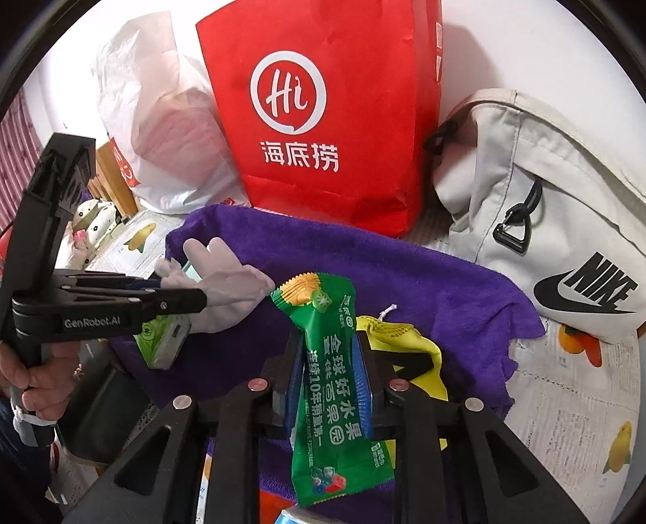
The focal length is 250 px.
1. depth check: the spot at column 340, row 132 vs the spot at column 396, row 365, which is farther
the spot at column 340, row 132
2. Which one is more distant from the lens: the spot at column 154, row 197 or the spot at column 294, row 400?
the spot at column 154, row 197
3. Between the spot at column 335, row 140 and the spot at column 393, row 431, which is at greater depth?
the spot at column 335, row 140
